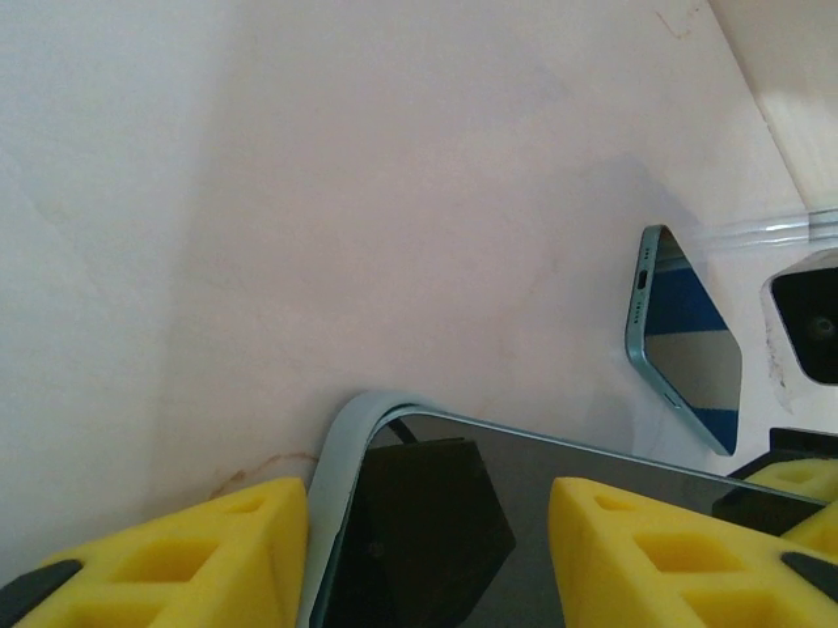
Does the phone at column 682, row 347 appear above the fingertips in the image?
Yes.
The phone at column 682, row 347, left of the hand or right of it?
I'd say right.
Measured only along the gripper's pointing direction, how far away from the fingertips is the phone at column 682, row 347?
Something like 14.6 cm.
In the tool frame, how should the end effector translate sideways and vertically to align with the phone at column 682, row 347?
It's 12.4 cm right and 4.9 cm down.
